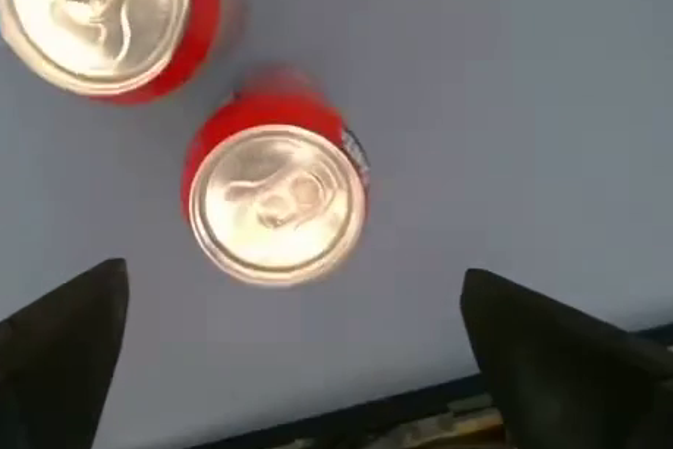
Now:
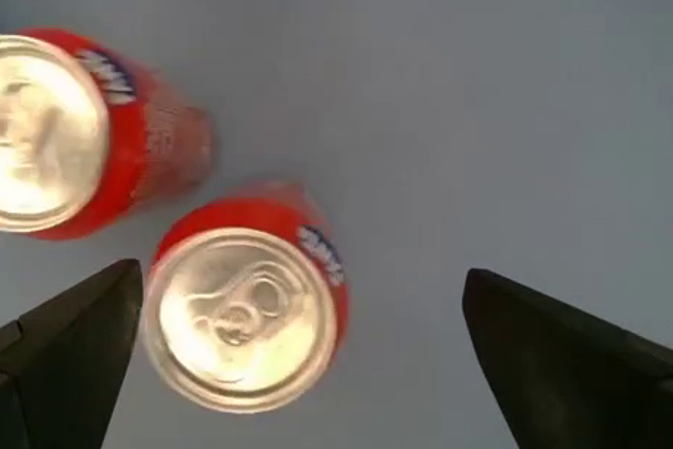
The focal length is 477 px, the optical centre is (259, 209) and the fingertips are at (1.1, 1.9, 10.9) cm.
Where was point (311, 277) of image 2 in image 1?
[347, 176]
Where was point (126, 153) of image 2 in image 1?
[201, 30]
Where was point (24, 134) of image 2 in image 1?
out of view
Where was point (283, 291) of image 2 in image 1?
[321, 186]
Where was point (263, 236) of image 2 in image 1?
[310, 136]
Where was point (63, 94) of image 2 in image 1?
out of view
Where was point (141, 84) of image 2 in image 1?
out of view
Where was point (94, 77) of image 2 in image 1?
out of view
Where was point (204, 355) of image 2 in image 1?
[241, 236]
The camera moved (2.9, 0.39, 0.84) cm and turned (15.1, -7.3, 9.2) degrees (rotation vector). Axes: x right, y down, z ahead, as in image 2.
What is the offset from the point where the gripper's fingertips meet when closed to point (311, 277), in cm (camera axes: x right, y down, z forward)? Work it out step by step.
Same point in image 1: (347, 176)
Lens distortion: small
With the camera's turn undone = (347, 176) rotated by (-15.1, 7.3, -9.2) degrees = (417, 284)
Parallax in x = 417 - 311 = 106 px
Pixels from centre = 417 - 259 = 158 px
Depth = (focal length * move right - pixels from centre * move ahead) / parallax = (477 * 2.9 - 158 * 0.84) / 106 = (1383.3 - 132.72) / 106 = 1250.58 / 106 = 11.8 cm
Right of the camera = (x - centre x) * depth / focal length = (311 - 259) * 11.8 / 477 = 1.3 cm
Down from the camera = (y - centre y) * depth / focal length = (277 - 209) * 11.8 / 477 = 1.7 cm
From the fingertips = (right, down, depth) - fingertips = (1.3, 1.7, 11.8) - (1.1, 1.9, 10.9) = (0.2, -0.2, 0.9) cm
If I closed now, would that point be between the fingertips? maybe
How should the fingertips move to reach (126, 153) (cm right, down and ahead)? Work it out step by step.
Same point in image 1: (201, 30)
Lens distortion: small
With the camera's turn undone = (201, 30) rotated by (-15.1, 7.3, -9.2) degrees = (247, 170)
Parallax in x = 247 - 126 = 121 px
Pixels from centre = 247 - 259 = -12 px
Depth = (focal length * move right - pixels from centre * move ahead) / parallax = (477 * 2.9 - (-12) * 0.84) / 121 = (1383.3 - (-10.08)) / 121 = 1393.38 / 121 = 11.5 cm
Right of the camera = (x - centre x) * depth / focal length = (126 - 259) * 11.5 / 477 = -3.2 cm
Down from the camera = (y - centre y) * depth / focal length = (153 - 209) * 11.5 / 477 = -1.4 cm
From the fingertips = (right, down, depth) - fingertips = (-3.2, -1.4, 11.5) - (1.1, 1.9, 10.9) = (-4.3, -3.3, 0.6) cm
If I closed now, would that point be between the fingertips? no
